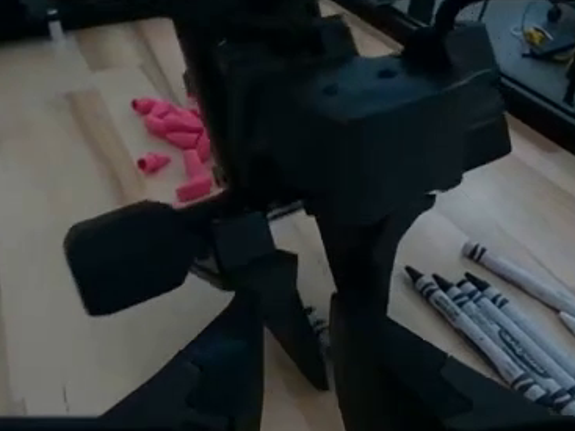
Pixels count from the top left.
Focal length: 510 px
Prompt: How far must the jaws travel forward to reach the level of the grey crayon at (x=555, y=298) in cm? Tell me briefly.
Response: Around 13.3 cm forward.

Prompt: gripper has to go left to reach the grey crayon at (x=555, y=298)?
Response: no

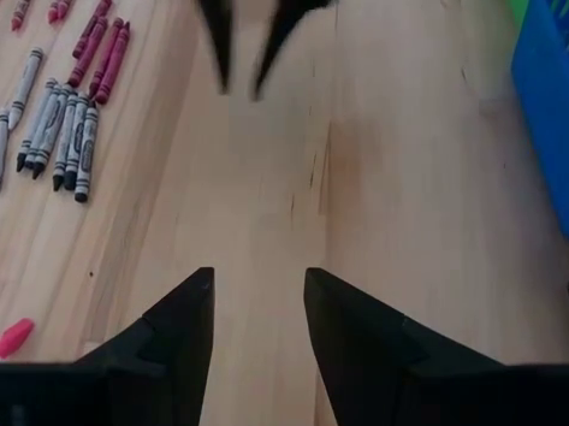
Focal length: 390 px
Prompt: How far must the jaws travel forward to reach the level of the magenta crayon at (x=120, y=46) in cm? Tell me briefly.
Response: Around 26.7 cm forward.

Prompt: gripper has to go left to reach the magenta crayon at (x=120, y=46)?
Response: yes

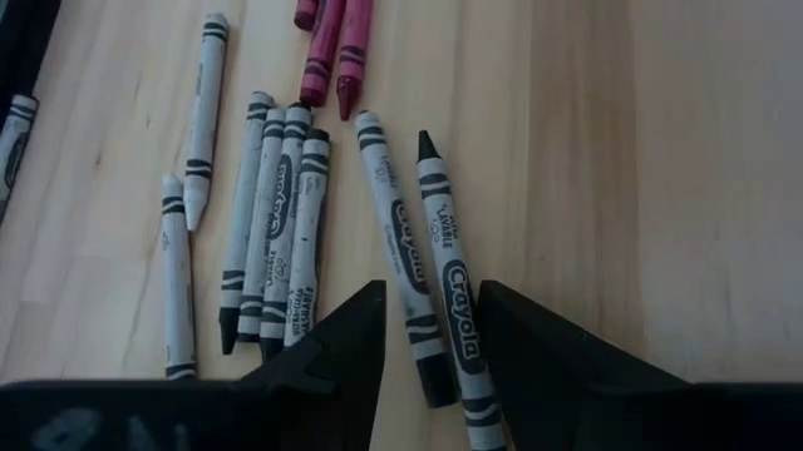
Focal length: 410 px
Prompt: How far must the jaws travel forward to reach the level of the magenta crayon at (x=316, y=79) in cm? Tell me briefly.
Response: Around 5.1 cm forward.

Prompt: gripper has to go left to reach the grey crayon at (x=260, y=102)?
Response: yes

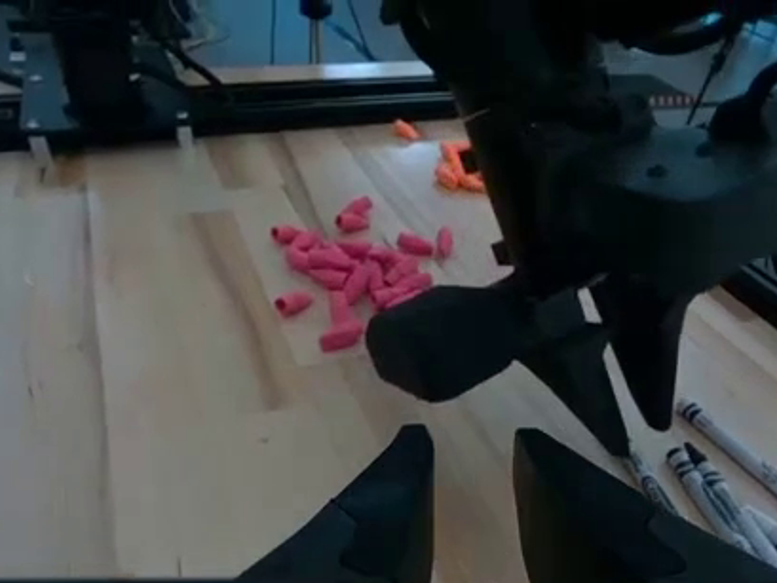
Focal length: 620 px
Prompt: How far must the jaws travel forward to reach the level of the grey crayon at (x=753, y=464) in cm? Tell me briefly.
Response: Around 15.8 cm forward.

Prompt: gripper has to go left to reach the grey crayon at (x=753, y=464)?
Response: no

